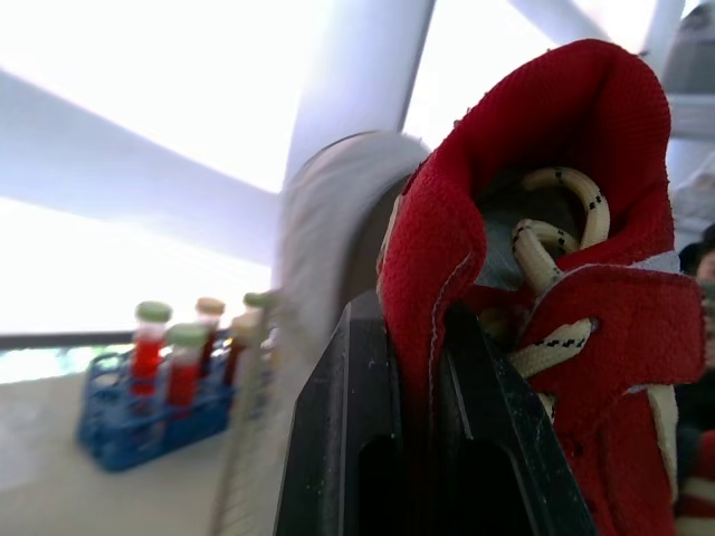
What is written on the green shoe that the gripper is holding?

The shoe is red, and no writing is visible on it.

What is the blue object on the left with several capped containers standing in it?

A test tube rack

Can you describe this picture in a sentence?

A black gripper holds a red shoe with cream, dark-flecked laces, with a blue rack of capped tubes blurred in the background beside a white rounded object.

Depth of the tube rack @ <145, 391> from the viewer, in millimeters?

About 445 millimeters.

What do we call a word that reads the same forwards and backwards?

A palindrome

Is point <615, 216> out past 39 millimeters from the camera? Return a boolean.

True

